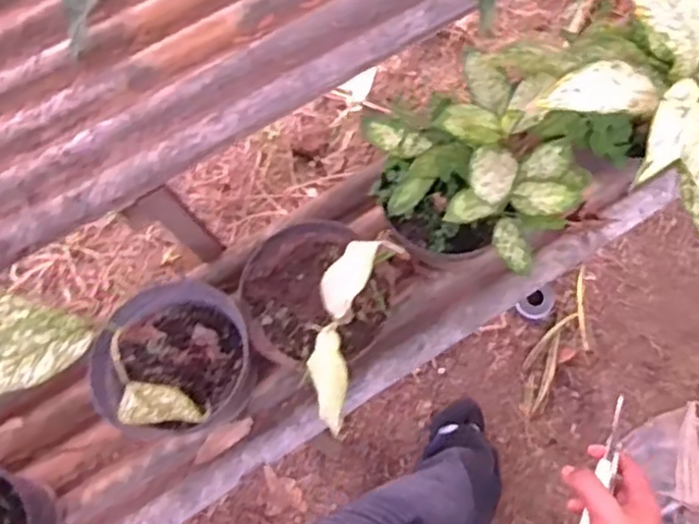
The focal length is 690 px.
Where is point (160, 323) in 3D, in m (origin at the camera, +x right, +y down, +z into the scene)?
(-0.279, 0.092, 1.105)

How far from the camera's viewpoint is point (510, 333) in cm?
157.5

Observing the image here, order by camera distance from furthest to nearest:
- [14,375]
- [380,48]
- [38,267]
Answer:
[38,267], [380,48], [14,375]

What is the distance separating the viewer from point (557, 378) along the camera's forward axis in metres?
1.502

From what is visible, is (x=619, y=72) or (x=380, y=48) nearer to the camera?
(x=619, y=72)

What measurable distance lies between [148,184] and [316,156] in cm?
77.9

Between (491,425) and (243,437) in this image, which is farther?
(491,425)

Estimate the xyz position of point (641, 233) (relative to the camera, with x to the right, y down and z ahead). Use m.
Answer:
(0.703, -0.067, 1.574)

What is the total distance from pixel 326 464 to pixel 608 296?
0.740 m

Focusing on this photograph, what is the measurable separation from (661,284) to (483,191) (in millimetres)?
891

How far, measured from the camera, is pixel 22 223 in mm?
980

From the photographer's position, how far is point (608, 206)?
1.183 meters

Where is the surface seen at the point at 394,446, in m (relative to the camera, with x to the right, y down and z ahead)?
(0.105, 0.406, 1.538)

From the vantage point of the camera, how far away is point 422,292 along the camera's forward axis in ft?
3.766

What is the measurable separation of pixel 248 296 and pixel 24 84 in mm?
434

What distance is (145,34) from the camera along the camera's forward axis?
3.460 ft

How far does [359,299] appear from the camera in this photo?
40.74 inches

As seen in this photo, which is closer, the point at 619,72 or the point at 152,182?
the point at 619,72

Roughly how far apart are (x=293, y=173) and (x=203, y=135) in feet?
2.536

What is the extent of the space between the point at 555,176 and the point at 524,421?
2.532ft

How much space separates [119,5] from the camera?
3.634 ft

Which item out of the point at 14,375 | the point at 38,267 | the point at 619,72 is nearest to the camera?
the point at 619,72

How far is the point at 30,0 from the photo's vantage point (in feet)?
3.538
